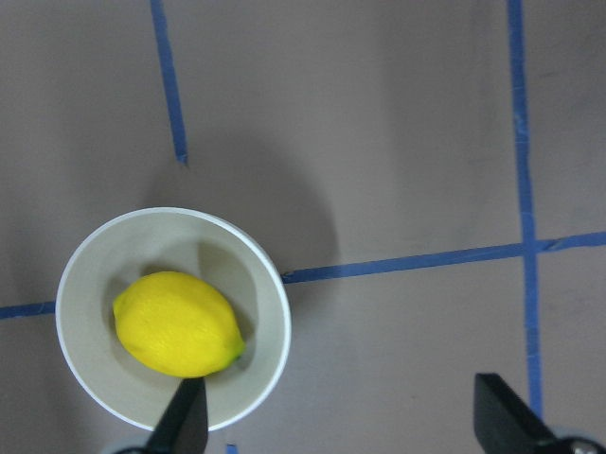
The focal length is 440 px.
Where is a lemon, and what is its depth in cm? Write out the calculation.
Pixel: (175, 323)
Edge pixels: (123, 344), (229, 306)
Apparent span = √((229 − 123)² + (344 − 306)²) = 113 px
Real span ≈ 7.4 cm
Depth = focal length × real span ÷ apparent span = 440 × 7.4 ÷ 113 = 28.8 cm
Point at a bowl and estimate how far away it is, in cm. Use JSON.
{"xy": [139, 243], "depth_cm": 31.7}
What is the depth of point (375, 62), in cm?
30.6
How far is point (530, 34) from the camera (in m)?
0.29
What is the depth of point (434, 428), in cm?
35.3
